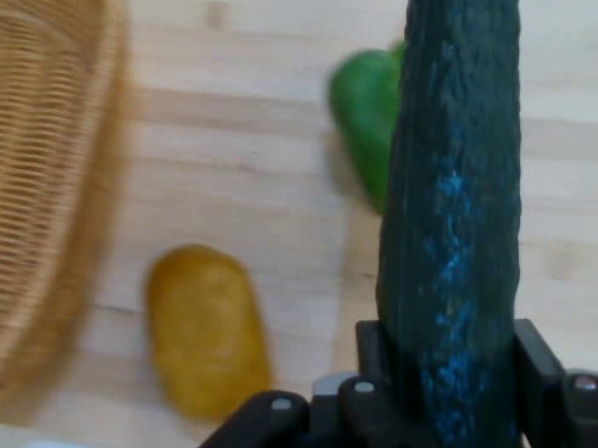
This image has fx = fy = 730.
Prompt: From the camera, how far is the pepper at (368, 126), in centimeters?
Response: 35.8

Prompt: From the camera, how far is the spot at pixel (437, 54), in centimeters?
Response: 16.5

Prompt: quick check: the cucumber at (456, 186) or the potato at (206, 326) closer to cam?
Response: cucumber

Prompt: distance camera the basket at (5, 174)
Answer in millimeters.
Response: 447

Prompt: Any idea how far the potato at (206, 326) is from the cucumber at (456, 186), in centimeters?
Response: 20.8

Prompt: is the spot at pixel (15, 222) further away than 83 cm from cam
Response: No.

